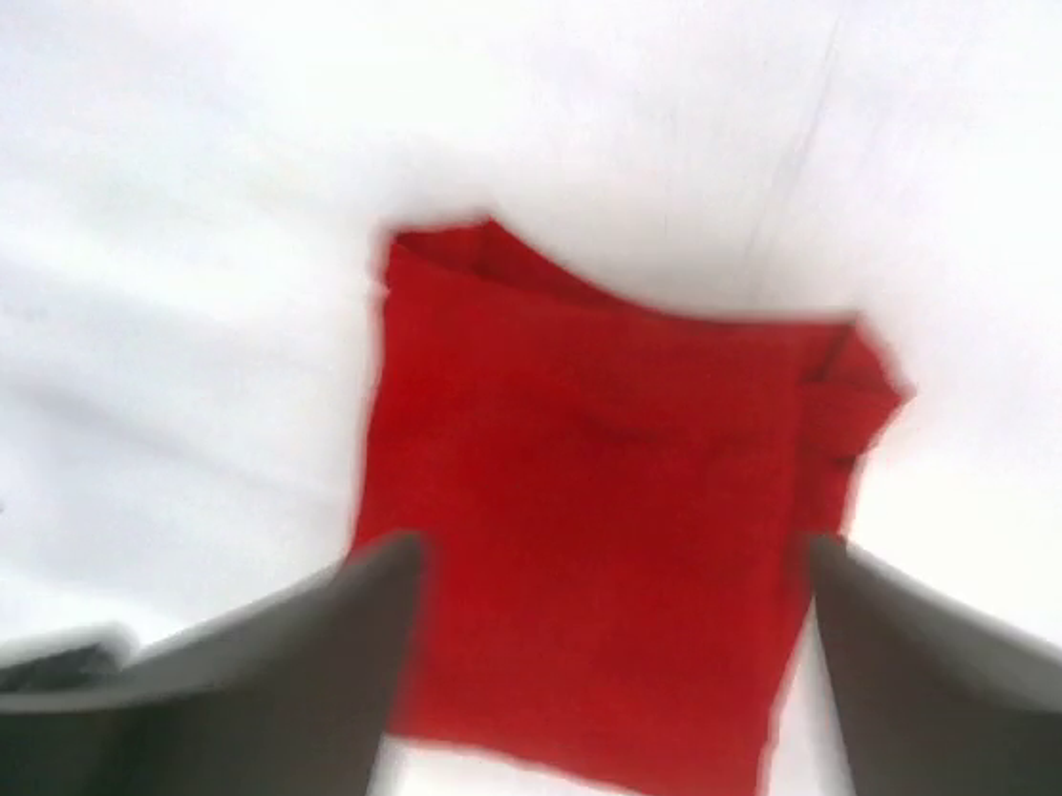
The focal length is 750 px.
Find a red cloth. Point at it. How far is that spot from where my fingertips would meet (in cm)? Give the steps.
Where the fingertips would meet: at (606, 555), depth ≈ 14.9 cm
Red cloth: at (614, 466), depth ≈ 29.3 cm
Forward = object depth − fingertip depth = 29.3 − 14.9 = 14.4 cm
Right of the fingertips ≈ 0.2 cm
Down from the fingertips ≈ -1.8 cm
Total distance = √(forward² + right² + down²) = √(14.4² + 0.2² + (-1.8)²) = 14.5 cm
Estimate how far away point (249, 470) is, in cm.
33.5
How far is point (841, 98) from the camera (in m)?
0.31
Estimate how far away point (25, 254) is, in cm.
33.5
